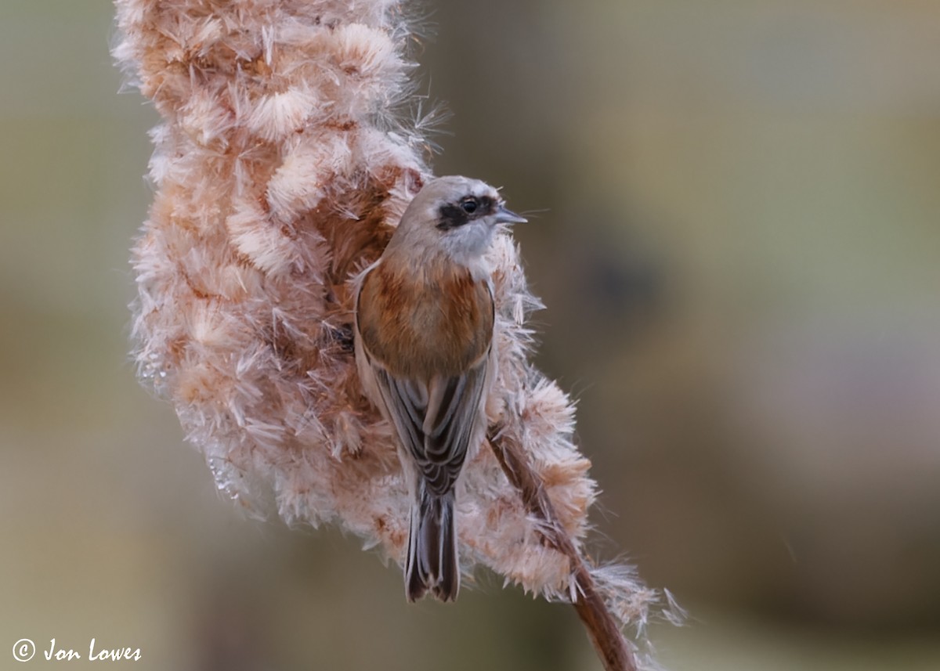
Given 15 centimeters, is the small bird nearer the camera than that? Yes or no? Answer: No.
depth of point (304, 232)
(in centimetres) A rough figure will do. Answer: 30 centimeters.
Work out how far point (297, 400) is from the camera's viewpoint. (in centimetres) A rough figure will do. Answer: 30 centimeters.
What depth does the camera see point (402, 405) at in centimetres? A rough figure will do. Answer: 30 centimeters.
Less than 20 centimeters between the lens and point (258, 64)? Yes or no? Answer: No.
